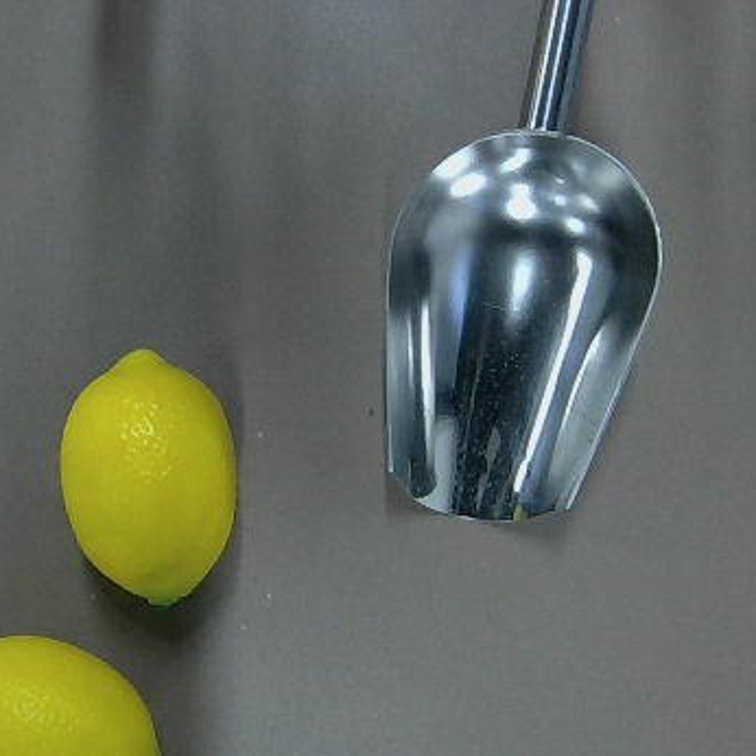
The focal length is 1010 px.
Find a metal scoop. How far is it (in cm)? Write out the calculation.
Location: (527, 241)
Endpoints: (411, 198), (645, 198)
Span in pixels = 645 - 411 = 234 px
Actual span: about 8.2 cm
Distance from the camera = focal length * actual span / span in pixels = 1010 * 8.2 / 234 = 35.4 cm
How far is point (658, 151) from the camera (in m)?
0.408
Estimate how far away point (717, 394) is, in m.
0.396
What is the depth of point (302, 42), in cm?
42.5
